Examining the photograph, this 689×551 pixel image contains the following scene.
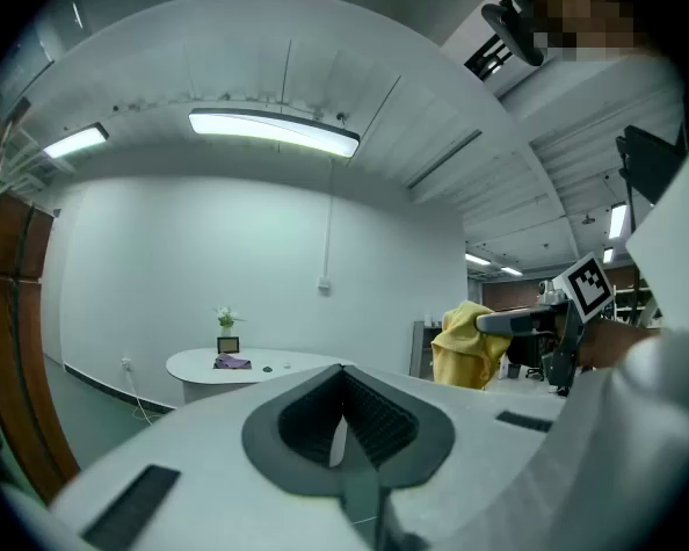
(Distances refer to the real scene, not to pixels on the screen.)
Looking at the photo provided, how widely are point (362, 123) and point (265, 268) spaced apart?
1.413 metres

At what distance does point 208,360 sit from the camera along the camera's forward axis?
2.662 feet

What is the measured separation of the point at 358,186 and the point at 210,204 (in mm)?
1381

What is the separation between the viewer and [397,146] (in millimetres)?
1359

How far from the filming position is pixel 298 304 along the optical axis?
53.61 inches

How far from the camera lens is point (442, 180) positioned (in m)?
1.491

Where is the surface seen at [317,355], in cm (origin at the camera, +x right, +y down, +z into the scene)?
(-20.9, 62.1, 126.5)

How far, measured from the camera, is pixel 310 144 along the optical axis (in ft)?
3.370

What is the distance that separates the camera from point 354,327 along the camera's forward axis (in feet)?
4.926

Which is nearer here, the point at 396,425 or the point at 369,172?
the point at 396,425

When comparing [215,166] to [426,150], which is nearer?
[215,166]

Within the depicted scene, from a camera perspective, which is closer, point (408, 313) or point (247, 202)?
point (247, 202)

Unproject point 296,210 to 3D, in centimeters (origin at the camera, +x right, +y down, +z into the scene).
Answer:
(-41.0, -56.3, 142.6)

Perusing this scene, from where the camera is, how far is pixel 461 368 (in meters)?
0.214

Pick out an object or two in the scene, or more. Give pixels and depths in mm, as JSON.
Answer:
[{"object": "cloth", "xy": [470, 342], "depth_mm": 212}]

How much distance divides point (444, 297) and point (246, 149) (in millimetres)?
2637

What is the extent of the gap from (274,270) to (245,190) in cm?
74.8

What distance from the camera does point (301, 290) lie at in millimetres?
1379
